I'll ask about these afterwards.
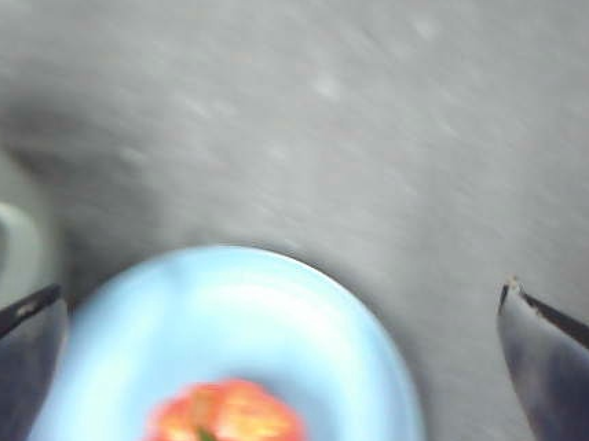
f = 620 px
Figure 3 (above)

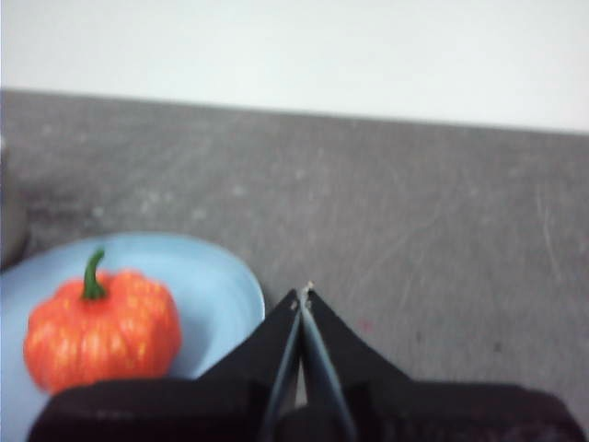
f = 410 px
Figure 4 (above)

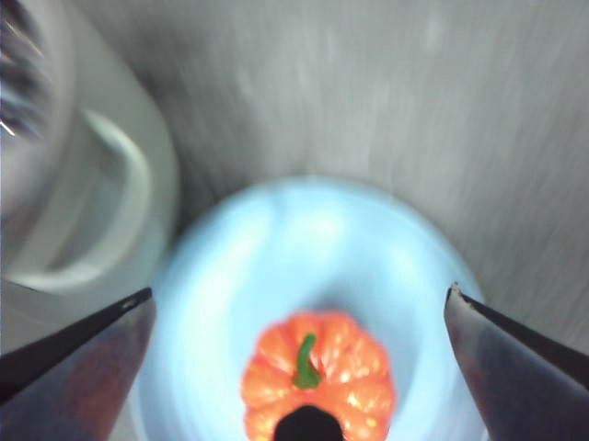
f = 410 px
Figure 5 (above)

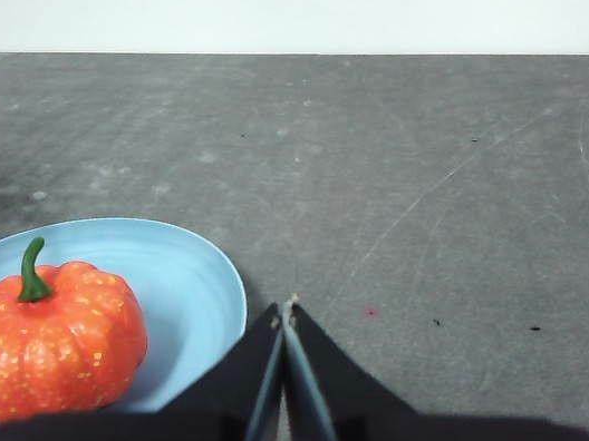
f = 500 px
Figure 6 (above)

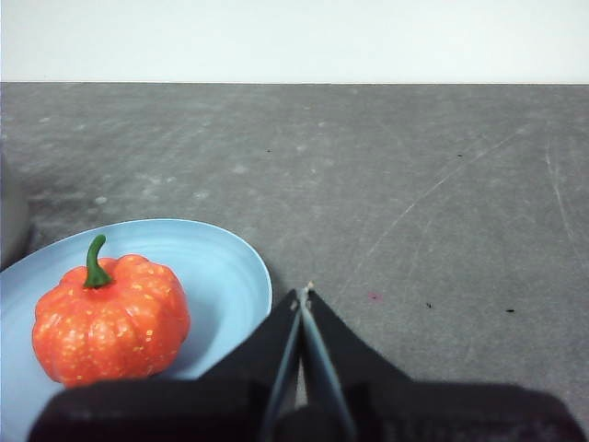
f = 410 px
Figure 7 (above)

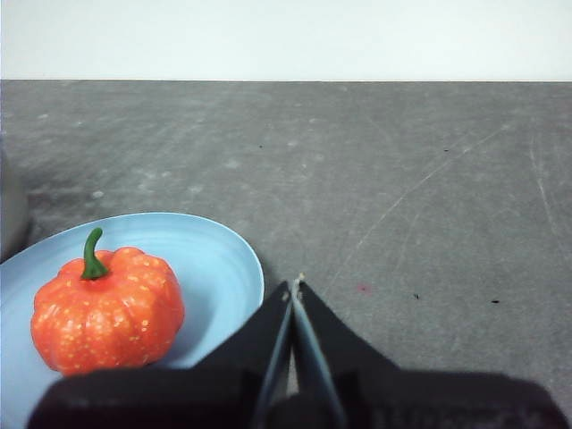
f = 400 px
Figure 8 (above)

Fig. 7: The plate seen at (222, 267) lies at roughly 31.8 cm from the camera.
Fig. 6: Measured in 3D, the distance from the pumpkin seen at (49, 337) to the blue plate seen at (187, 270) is 11.6 cm.
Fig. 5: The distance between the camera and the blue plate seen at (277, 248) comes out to 27.3 cm.
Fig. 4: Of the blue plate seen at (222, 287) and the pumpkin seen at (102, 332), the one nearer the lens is the pumpkin.
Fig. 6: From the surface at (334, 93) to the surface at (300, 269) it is 33.1 cm.
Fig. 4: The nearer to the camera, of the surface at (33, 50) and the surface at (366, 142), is the surface at (366, 142).
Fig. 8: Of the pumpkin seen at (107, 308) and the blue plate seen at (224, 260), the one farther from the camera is the blue plate.
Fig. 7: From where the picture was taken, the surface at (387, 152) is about 49.0 cm away.
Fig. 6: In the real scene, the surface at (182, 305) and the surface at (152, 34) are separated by 58.6 cm, point to point.
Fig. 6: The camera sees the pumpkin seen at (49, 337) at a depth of 21.0 cm.
